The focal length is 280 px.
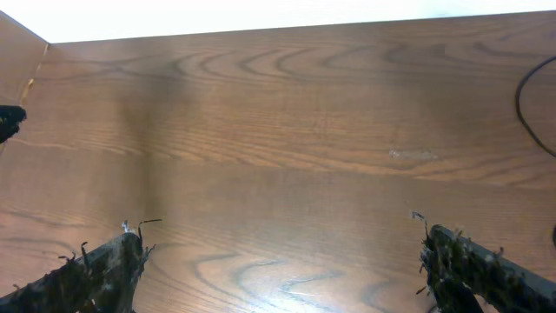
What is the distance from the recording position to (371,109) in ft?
1.87

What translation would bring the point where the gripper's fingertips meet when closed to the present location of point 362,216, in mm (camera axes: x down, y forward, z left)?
(76, 420, -160)

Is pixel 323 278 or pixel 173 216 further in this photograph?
pixel 173 216

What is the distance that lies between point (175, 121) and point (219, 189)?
0.22 m

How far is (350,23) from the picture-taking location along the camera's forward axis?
642 millimetres

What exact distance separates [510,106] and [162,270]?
742 mm

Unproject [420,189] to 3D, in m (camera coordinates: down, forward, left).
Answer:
(0.061, 0.502, -0.259)

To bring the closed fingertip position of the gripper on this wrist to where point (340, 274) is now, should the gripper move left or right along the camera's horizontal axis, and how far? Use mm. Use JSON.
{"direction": "right", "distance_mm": 116}

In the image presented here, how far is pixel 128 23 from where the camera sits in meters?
0.77

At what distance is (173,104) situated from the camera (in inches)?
27.90

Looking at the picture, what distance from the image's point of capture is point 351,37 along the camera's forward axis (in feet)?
2.07

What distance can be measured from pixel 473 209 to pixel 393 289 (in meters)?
0.19

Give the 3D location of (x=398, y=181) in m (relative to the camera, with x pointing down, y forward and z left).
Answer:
(0.048, 0.516, -0.226)

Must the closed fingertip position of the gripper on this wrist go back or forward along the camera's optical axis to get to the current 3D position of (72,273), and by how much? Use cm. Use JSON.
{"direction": "back", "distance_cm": 2.5}

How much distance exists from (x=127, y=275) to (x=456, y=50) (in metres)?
0.67

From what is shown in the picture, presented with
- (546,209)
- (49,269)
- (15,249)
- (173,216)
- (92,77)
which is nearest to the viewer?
(546,209)

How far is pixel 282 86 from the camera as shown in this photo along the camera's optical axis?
0.64 metres

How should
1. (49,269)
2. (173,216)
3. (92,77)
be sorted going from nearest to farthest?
(173,216) < (49,269) < (92,77)

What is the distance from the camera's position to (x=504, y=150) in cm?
48.5

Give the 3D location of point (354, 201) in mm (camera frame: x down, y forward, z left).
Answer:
(86, 526, -147)

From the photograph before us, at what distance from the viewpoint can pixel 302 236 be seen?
53.2cm

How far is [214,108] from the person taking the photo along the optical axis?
0.67 metres

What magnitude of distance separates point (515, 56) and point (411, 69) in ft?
0.60

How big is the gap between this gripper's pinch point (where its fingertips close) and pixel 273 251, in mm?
467

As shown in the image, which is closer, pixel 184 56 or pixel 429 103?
pixel 429 103

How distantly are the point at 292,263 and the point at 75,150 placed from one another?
2.132 feet

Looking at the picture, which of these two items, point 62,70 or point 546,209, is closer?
point 546,209
